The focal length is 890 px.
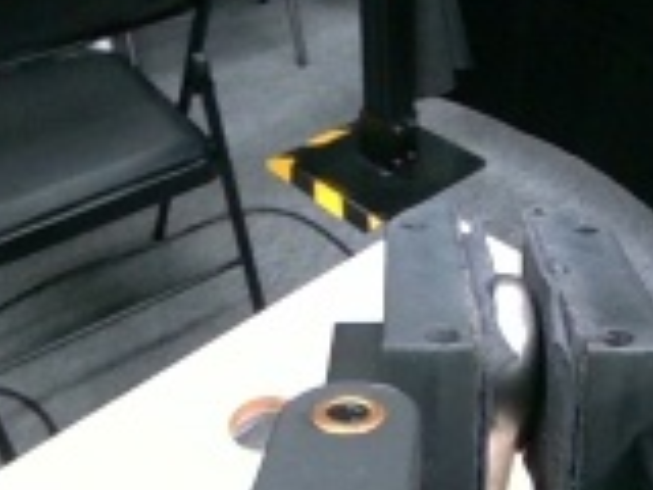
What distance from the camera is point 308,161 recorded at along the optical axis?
193.2cm

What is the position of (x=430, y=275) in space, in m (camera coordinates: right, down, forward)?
(0.011, 0.003, 0.091)

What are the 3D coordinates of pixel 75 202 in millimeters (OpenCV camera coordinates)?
(-320, -56, 1185)

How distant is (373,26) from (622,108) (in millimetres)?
514

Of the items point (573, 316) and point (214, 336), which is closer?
point (573, 316)

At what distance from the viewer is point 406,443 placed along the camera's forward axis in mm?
68

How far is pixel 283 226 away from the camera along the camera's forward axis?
1827mm

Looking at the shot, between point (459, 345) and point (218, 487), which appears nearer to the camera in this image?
point (459, 345)

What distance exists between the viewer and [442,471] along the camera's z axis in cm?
8.0

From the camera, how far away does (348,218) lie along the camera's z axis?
6.018 feet

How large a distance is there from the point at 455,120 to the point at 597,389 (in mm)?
1912

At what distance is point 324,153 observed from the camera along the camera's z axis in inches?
76.92

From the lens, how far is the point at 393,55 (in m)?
1.74

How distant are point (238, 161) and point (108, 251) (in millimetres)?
385

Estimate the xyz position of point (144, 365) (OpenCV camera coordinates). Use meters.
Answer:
(-0.298, 0.201, 1.523)

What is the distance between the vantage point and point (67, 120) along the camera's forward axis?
51.78 inches

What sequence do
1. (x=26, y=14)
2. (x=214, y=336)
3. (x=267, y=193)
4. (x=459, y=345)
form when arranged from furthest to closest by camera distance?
(x=267, y=193)
(x=214, y=336)
(x=26, y=14)
(x=459, y=345)

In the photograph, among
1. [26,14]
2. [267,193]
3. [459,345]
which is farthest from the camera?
[267,193]

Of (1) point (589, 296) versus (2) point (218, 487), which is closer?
(1) point (589, 296)

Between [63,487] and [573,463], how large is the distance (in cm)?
51.7

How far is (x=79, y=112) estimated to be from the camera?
52.55 inches

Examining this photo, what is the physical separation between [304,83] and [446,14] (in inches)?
24.98

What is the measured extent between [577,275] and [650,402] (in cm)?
1.7
